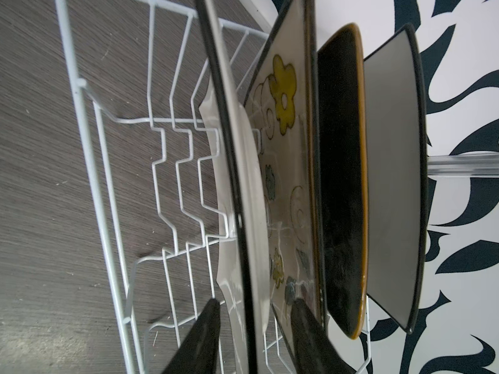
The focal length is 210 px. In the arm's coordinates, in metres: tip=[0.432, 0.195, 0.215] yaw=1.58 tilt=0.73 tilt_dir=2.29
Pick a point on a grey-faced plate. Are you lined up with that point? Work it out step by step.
Grey-faced plate: pixel (389, 162)
Spot straight below the gripper: (255, 309)
Offset right in the image ≈ 0.135 m
Offset up in the image ≈ 0.070 m
Image right, in the arm's axes = (cos(yaw), sin(yaw)) = (cos(1.58), sin(1.58)) = (-0.009, 1.000)
Image up, in the arm's axes = (-sin(yaw), cos(yaw)) = (-1.000, -0.009)
Move = offset right × image right + offset up × image up = 0.135 × (-0.009, 1.000) + 0.070 × (-1.000, -0.009) = (-0.071, 0.134) m
Goal = tip + move = (0.432, 0.195) + (-0.071, 0.134) = (0.361, 0.329) m
Length of the move = √((-0.071)² + 0.134²) = 0.152 m
Lined up (within 0.02 m)? 0.152 ≥ 0.02, so no
